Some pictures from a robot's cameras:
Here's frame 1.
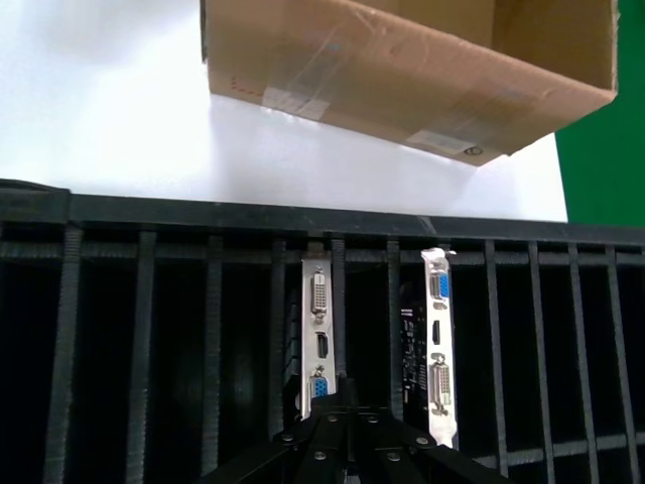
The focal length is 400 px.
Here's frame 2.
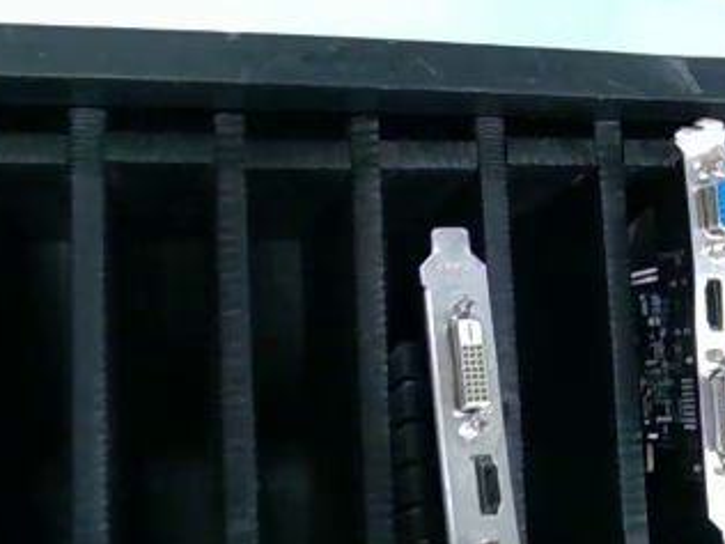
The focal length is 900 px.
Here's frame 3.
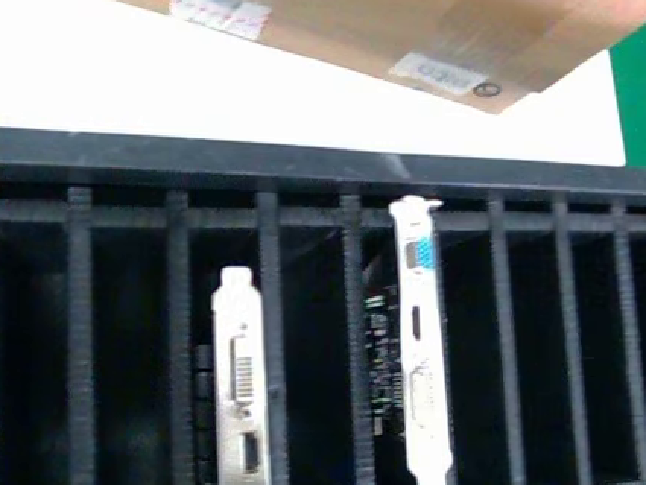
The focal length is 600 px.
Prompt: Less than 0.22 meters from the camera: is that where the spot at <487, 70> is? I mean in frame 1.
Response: No.

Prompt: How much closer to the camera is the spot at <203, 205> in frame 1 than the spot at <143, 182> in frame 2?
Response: 0.045 meters.

